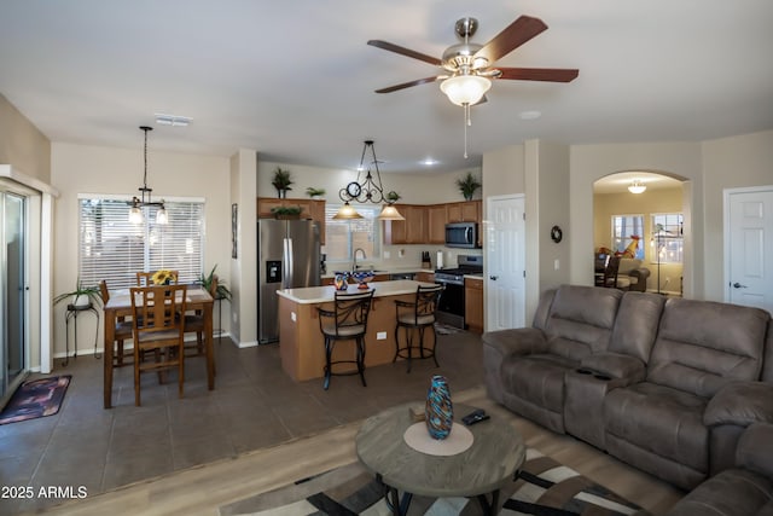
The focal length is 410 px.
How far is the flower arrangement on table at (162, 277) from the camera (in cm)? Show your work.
Opposite edges: (151, 278), (178, 276)
True size across the view ≈ 29.7 cm
Size in the image = √((178 - 151)² + (278 - 276)²) = 27 px
Distance from the camera = focal length × true size / size in the image = 410 × 29.7 / 27 = 451.0 cm
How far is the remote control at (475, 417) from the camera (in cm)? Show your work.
Opposite edges: (462, 423), (488, 413)
True size across the view ≈ 16.2 cm
Size in the image = √((488 - 462)² + (423 - 413)²) = 28 px
Distance from the camera = focal length × true size / size in the image = 410 × 16.2 / 28 = 237.2 cm
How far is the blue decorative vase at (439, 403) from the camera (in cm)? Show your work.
Opposite edges: (439, 374), (439, 440)
True size across the view ≈ 34.3 cm
Size in the image = 440 - 374 = 66 px
Distance from the camera = focal length × true size / size in the image = 410 × 34.3 / 66 = 213.1 cm
